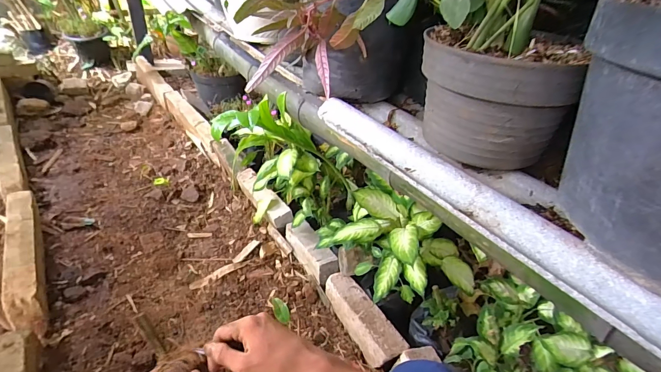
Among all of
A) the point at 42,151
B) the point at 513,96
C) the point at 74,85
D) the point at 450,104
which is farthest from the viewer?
the point at 74,85

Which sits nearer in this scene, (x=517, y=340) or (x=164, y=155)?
(x=517, y=340)

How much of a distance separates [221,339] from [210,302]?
796mm

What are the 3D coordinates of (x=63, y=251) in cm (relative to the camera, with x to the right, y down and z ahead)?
(-93.8, 22.9, 123.7)

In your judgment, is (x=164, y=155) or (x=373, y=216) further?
(x=164, y=155)

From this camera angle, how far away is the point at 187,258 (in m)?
1.282

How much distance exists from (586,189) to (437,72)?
8.06 inches

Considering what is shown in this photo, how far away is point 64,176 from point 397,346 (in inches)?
62.71

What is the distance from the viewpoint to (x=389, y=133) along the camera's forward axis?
0.521m

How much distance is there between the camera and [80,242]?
127.9 centimetres

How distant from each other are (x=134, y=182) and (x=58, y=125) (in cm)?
68.4

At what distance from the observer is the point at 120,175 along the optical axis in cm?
160.4

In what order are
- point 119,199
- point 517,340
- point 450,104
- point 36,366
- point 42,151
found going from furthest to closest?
point 42,151
point 119,199
point 36,366
point 517,340
point 450,104

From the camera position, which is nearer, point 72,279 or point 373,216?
point 373,216

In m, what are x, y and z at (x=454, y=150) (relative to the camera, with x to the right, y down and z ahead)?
(0.160, -0.045, 0.455)

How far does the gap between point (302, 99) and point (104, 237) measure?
39.74 inches

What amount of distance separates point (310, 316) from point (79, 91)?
2043mm

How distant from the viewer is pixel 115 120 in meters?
1.955

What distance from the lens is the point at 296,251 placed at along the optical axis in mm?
1227

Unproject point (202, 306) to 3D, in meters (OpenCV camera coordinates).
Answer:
(-0.409, 0.385, 1.125)

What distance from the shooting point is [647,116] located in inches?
9.56

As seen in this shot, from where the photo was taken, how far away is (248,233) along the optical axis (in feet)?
4.463

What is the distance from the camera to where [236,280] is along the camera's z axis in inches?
47.39
